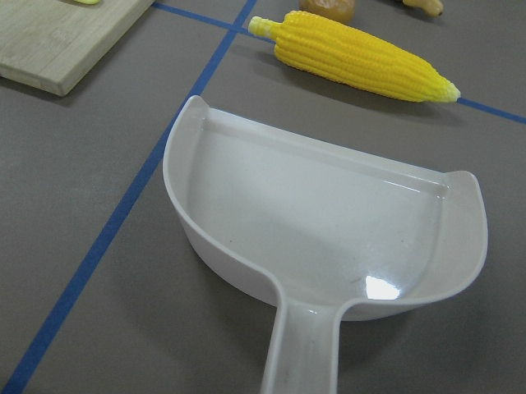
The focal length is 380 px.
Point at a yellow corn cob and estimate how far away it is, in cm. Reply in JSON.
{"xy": [315, 44], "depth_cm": 35.1}
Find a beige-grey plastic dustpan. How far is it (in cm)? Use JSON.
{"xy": [331, 233], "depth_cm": 28.5}
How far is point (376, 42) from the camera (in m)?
0.350
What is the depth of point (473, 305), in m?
0.271
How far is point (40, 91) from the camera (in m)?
0.322
